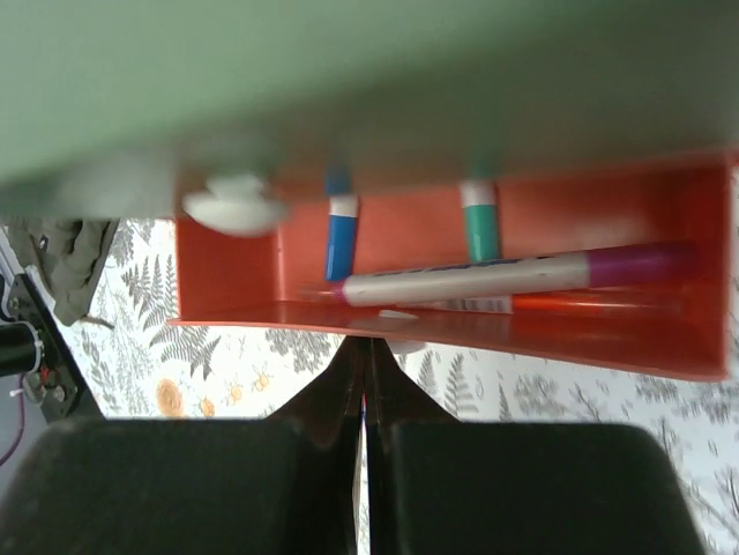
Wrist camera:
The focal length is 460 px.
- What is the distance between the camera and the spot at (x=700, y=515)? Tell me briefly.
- Depth: 8.4 in.
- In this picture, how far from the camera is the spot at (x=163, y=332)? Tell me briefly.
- 16.9 in or so.
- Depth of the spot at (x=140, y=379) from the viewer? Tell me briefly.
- About 18.0 in from the camera.
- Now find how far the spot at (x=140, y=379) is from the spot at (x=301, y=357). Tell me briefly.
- 8.8 in or so.
